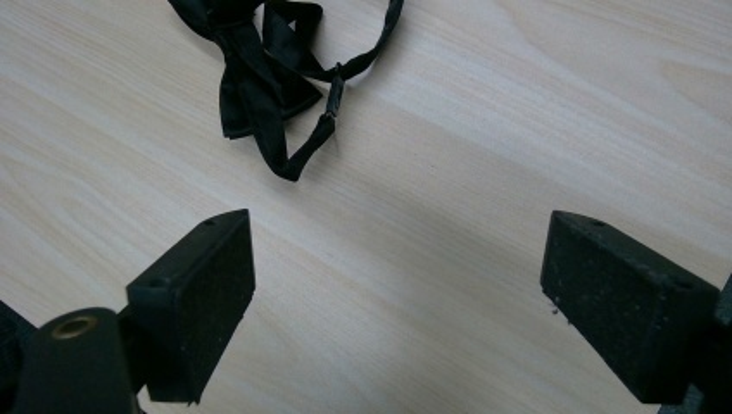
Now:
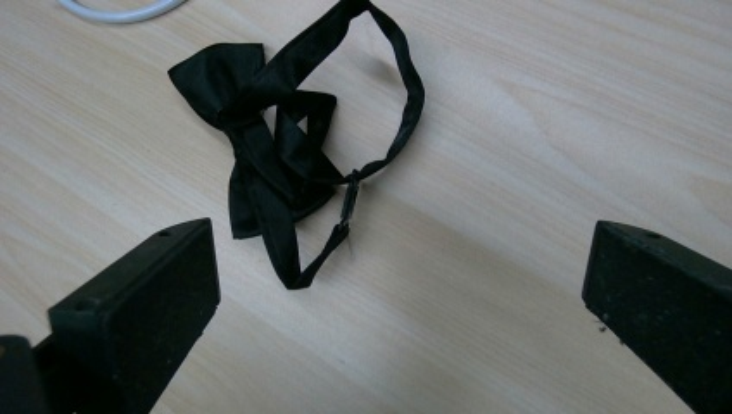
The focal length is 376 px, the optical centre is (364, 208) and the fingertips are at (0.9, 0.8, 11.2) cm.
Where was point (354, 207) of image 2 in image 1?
[340, 104]
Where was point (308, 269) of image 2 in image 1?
[295, 156]
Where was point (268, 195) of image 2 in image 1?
[257, 92]
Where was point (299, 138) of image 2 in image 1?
[287, 33]
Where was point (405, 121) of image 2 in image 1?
[387, 16]
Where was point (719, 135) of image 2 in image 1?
[685, 20]
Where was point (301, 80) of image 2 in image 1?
out of view
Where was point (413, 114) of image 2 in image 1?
[393, 5]
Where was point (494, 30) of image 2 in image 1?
out of view
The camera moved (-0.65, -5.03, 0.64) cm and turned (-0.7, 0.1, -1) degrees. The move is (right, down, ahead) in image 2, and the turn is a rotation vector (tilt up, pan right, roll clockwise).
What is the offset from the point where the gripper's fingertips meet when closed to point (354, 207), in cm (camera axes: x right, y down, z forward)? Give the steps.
Match in image 1: (340, 104)
Lens distortion: small
With the camera's turn undone = (340, 104) rotated by (0.7, -0.1, 1) degrees = (341, 99)
Parallax in y = 99 - 207 = -108 px
Pixels from centre = 99 - 208 = -109 px
Depth = (focal length · move down - pixels from centre · move ahead) / parallax = (376 · (-5.03) - (-109) · 0.64) / (-108) = (-1891.28 - (-69.76)) / (-108) = -1821.52 / (-108) = 16.9 cm
Right of the camera = (x - centre x) · depth / focal length = (354 - 364) · 16.9 / 376 = -0.4 cm
Down from the camera = (y - centre y) · depth / focal length = (207 - 208) · 16.9 / 376 = 0.0 cm
Offset = (right, down, depth) - fingertips = (-0.4, 0.0, 16.9) - (0.9, 0.8, 11.2) = (-1.3, -0.8, 5.7) cm
Between the fingers? no
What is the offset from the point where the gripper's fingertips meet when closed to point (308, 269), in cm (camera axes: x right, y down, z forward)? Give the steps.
Match in image 1: (295, 156)
Lens distortion: small
With the camera's turn undone = (295, 156) rotated by (0.7, -0.1, 1) degrees = (295, 150)
Parallax in y = 150 - 269 = -119 px
Pixels from centre = 150 - 208 = -58 px
Depth = (focal length · move down - pixels from centre · move ahead) / parallax = (376 · (-5.03) - (-58) · 0.64) / (-119) = (-1891.28 - (-37.12)) / (-119) = -1854.16 / (-119) = 15.6 cm
Right of the camera = (x - centre x) · depth / focal length = (308 - 364) · 15.6 / 376 = -2.3 cm
Down from the camera = (y - centre y) · depth / focal length = (269 - 208) · 15.6 / 376 = 2.5 cm
Offset = (right, down, depth) - fingertips = (-2.3, 2.5, 15.6) - (0.9, 0.8, 11.2) = (-3.2, 1.7, 4.4) cm
Between the fingers? no
